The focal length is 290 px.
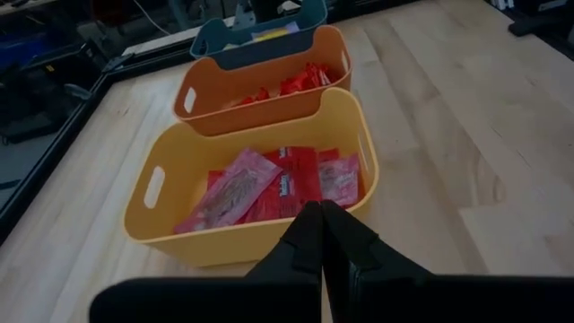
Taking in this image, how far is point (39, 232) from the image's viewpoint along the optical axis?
366mm

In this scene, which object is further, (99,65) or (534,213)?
(99,65)

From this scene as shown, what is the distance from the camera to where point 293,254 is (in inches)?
2.59

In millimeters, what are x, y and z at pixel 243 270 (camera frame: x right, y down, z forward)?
(-41, 97, 264)

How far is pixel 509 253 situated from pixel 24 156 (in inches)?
115.87

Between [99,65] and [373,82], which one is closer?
[373,82]

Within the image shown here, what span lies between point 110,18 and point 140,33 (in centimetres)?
33.0

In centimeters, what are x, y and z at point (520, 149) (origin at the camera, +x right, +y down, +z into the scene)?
(22.2, -1.4, 27.5)

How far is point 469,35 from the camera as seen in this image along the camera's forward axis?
1.373 ft

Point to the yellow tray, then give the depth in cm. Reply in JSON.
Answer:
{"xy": [260, 194], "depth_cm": 27.8}

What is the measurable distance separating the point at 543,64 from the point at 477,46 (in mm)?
82

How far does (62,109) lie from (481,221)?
2.821 meters

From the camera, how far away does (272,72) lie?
0.412 meters

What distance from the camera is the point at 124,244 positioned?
0.319m

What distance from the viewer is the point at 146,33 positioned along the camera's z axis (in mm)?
3106

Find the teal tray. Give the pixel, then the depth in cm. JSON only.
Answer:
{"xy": [256, 32], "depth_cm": 51.0}

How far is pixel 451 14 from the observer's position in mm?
469

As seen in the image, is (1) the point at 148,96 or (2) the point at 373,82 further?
(1) the point at 148,96

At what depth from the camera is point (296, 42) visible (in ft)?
1.279
